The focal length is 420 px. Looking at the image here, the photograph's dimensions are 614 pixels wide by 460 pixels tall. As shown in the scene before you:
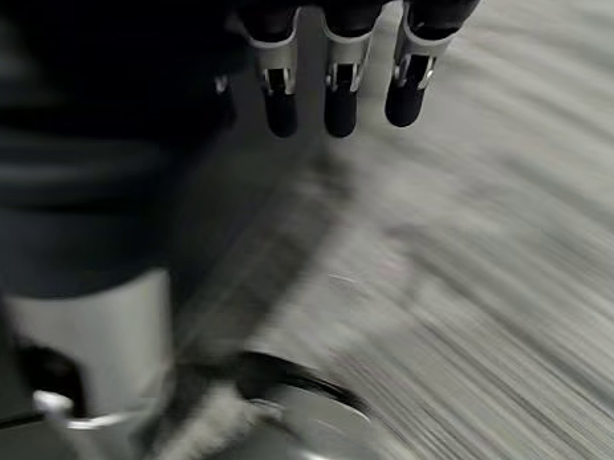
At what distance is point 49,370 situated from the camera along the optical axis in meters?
0.213

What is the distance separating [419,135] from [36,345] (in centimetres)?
59.5

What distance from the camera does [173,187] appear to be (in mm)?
178

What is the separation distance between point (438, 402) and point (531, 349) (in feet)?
0.455

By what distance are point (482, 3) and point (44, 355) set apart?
0.825 metres

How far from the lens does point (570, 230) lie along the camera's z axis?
1.914ft

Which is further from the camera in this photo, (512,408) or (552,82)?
(552,82)

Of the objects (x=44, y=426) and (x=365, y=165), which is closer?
(x=44, y=426)

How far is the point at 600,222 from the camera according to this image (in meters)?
0.581

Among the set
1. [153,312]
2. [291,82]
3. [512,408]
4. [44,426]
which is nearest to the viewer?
[291,82]

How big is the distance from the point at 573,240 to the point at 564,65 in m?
0.296

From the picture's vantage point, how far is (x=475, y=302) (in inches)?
22.44

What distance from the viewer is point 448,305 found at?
575mm

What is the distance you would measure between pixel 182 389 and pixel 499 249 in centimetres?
49.0

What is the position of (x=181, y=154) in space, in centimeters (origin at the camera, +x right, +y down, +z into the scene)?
(-4.9, -2.9, 16.0)

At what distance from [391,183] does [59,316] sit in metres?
0.527

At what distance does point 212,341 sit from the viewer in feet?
1.999

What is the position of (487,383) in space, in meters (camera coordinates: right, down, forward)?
(0.230, 0.197, 0.536)

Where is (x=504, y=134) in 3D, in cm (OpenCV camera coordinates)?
(30.4, -14.8, 64.5)

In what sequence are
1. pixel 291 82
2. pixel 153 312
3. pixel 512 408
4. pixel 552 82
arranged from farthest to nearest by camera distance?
pixel 552 82 > pixel 512 408 > pixel 153 312 > pixel 291 82

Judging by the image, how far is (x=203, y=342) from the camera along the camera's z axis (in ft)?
2.003

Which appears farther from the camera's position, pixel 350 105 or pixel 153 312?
pixel 153 312

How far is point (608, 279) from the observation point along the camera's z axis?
0.556 meters
